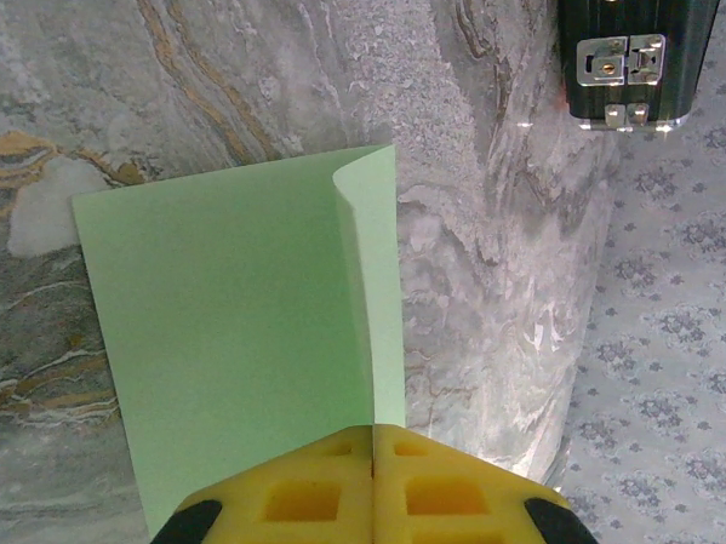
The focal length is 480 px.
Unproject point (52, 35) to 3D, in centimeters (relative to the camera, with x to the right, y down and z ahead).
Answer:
(-5.1, -3.8, 7.7)

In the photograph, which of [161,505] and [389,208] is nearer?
[161,505]

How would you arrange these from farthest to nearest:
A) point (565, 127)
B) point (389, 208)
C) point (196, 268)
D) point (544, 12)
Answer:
point (565, 127) → point (544, 12) → point (389, 208) → point (196, 268)

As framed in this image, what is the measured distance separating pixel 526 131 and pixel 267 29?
194 mm

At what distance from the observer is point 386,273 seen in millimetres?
170

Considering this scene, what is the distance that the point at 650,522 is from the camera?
0.632 meters

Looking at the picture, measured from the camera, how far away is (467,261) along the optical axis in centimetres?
23.4

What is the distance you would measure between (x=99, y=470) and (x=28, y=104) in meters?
0.073

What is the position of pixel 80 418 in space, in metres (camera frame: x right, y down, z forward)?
(-0.056, 0.029, 0.093)

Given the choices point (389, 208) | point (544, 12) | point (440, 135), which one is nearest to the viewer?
point (389, 208)

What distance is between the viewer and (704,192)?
569 mm

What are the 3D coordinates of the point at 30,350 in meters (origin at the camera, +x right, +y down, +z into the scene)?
(-0.059, 0.014, 0.084)

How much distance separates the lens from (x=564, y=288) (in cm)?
42.8

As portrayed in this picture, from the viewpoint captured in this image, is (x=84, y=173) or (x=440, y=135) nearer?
(x=84, y=173)

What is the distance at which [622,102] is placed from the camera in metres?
0.266

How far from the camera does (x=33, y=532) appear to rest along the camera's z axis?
0.091 metres

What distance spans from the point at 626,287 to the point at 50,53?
0.681 metres

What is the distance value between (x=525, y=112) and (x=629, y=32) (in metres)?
0.061

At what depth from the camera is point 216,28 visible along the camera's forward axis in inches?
3.93

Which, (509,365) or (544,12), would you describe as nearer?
(544,12)

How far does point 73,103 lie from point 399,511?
0.083 metres

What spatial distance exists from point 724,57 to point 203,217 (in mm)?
682

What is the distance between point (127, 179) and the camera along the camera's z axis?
0.300 feet
